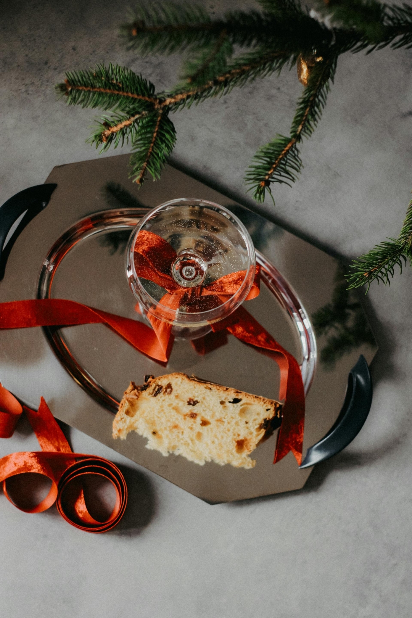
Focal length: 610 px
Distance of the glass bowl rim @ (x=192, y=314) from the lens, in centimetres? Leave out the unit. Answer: 43.5
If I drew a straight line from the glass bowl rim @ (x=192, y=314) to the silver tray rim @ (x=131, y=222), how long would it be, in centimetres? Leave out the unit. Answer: 10.2
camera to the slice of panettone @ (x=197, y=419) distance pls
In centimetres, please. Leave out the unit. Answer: 45.8
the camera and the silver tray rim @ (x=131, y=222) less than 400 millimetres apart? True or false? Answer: False.
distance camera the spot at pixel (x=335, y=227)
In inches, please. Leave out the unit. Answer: 20.6
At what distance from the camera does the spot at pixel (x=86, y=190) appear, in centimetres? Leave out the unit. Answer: 48.4
